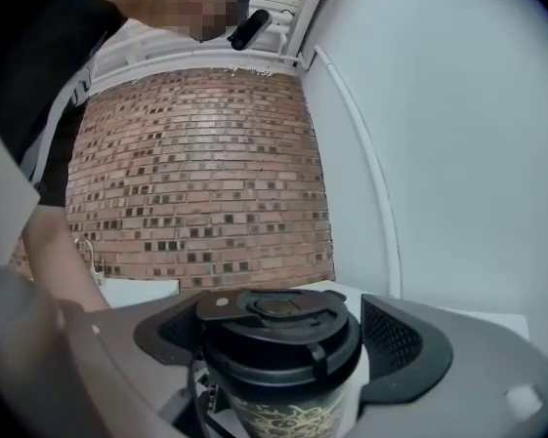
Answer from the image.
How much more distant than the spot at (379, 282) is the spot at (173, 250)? 16.4 cm.
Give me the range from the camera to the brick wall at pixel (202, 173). 74.1 cm.
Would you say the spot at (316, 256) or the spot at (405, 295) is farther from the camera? The spot at (316, 256).
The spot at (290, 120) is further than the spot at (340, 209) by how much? 18.8 cm.
